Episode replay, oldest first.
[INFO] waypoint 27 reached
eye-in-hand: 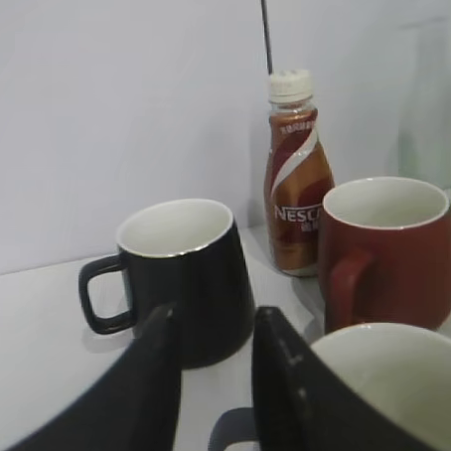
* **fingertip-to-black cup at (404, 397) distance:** 12.7 centimeters.
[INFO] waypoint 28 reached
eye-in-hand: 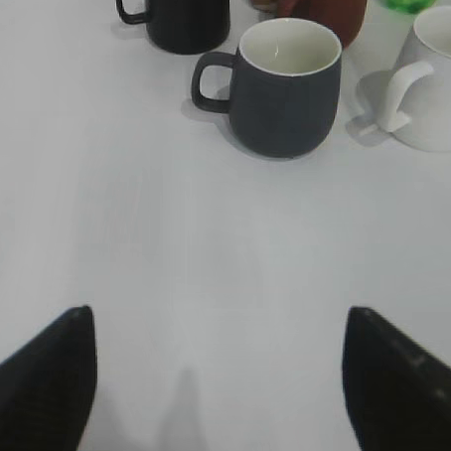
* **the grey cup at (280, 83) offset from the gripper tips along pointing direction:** 25.5 centimeters.
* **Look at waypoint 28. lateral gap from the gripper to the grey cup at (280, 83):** Right: 4.9 centimeters.
